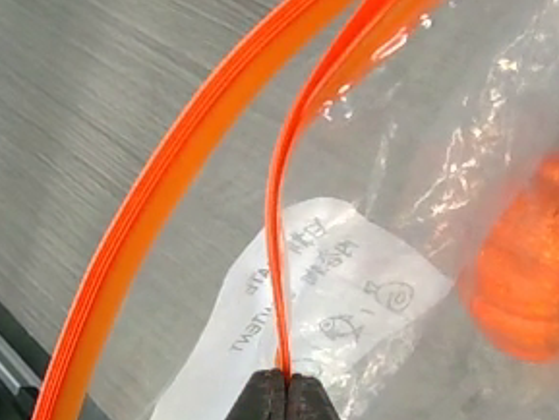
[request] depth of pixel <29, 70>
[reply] 567 millimeters
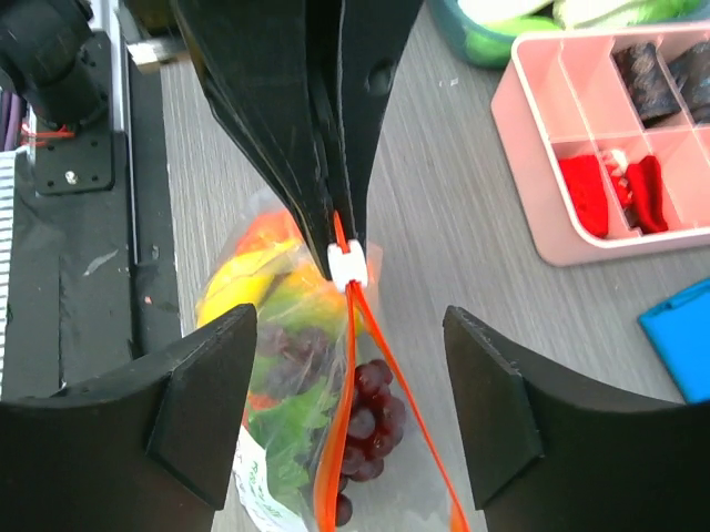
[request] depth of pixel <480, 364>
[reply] 106 millimeters
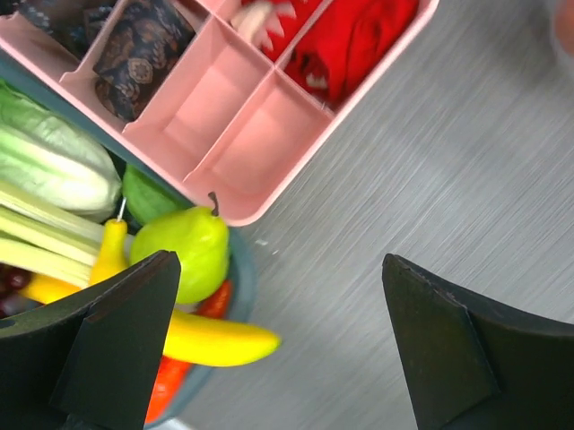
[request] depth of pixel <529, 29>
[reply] 308 millimeters
